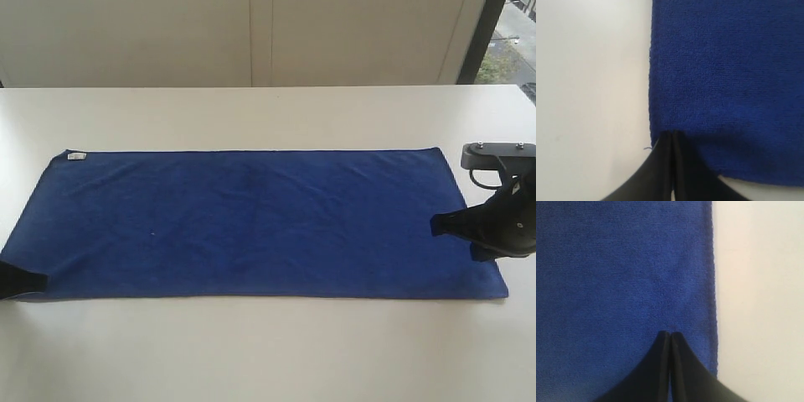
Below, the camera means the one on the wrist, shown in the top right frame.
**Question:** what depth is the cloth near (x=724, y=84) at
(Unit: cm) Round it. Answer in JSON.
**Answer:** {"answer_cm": 12}

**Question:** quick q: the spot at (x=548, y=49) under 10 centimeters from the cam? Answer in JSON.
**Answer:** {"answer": false}

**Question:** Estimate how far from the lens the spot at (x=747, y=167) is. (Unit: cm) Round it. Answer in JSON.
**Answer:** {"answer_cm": 11}

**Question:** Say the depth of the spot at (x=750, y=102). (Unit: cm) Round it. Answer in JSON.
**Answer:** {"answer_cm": 12}

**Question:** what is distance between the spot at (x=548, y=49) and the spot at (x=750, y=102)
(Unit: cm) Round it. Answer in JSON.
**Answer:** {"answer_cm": 14}

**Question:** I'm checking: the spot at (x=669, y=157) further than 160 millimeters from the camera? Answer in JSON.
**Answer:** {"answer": false}

